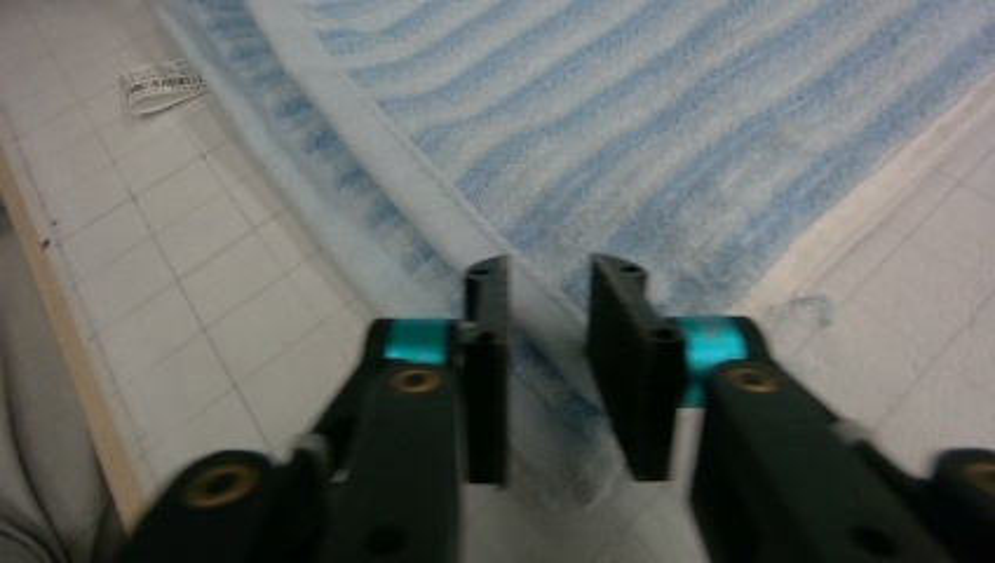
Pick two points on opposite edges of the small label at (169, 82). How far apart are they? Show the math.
Actual size ≈ 2.7 cm
Edges: (122, 98), (197, 73)
Size in pixels = √((197 − 122)² + (98 − 73)²) = 79 px
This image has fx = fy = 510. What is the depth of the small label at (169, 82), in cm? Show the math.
Depth = focal length × actual size ÷ size in pixels = 510 × 2.7 ÷ 79 = 17.4 cm
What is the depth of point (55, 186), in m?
0.160
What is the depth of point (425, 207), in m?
0.137
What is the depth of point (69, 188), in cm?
15.8
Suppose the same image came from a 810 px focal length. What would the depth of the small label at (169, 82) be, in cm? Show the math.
Depth = focal length × actual size ÷ size in pixels = 810 × 2.7 ÷ 79 = 27.7 cm
